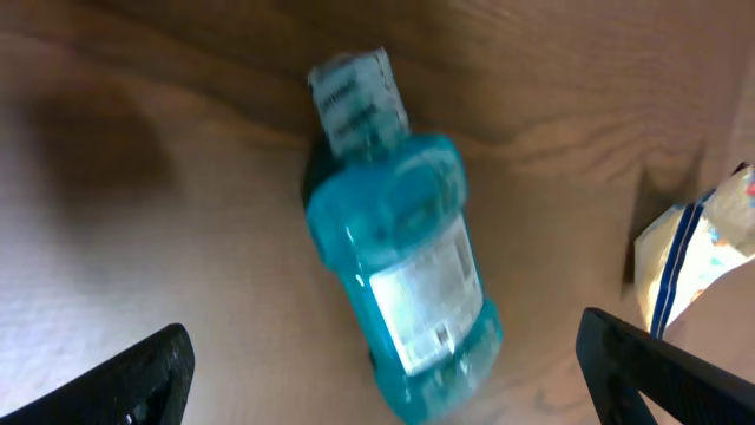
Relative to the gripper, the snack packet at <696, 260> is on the right.
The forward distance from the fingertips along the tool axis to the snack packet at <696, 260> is 216 millimetres.
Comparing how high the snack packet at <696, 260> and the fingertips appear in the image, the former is higher.
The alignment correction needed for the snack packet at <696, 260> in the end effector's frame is 282 millimetres to the right and 107 millimetres down.
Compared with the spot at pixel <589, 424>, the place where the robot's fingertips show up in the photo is higher.
